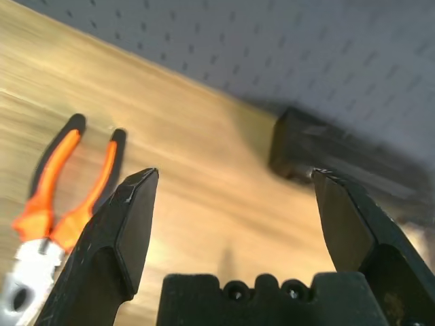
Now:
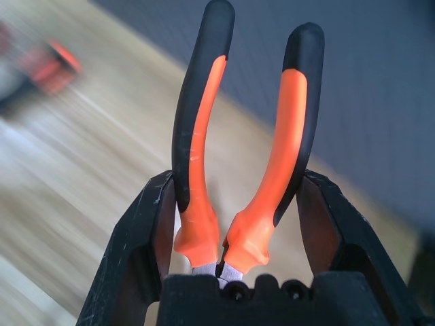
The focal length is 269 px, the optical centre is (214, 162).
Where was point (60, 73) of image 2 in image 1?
out of view
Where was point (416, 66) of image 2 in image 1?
out of view
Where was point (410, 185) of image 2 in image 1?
[250, 80]
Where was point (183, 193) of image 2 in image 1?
moved
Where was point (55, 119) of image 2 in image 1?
out of view
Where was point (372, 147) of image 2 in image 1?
[208, 49]
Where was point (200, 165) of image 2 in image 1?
moved
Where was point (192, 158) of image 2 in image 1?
moved
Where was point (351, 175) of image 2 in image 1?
[207, 88]
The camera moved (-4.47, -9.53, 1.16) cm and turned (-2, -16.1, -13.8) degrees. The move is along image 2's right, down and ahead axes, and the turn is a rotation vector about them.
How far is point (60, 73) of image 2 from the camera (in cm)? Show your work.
Same point in image 1: out of view, so can't triangulate
Depth ≈ 26.0 cm
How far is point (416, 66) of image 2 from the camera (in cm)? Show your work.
Same point in image 1: out of view, so can't triangulate
Depth ≈ 16.5 cm
